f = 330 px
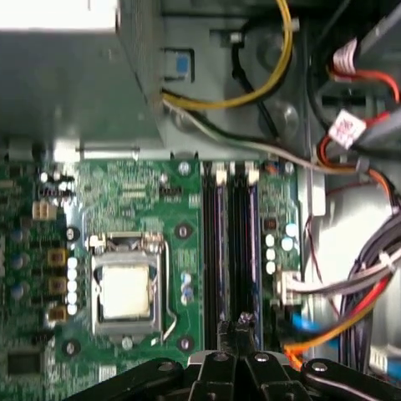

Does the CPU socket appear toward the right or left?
left
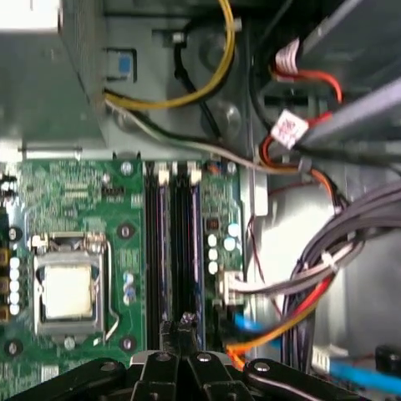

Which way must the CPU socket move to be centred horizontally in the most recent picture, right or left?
right
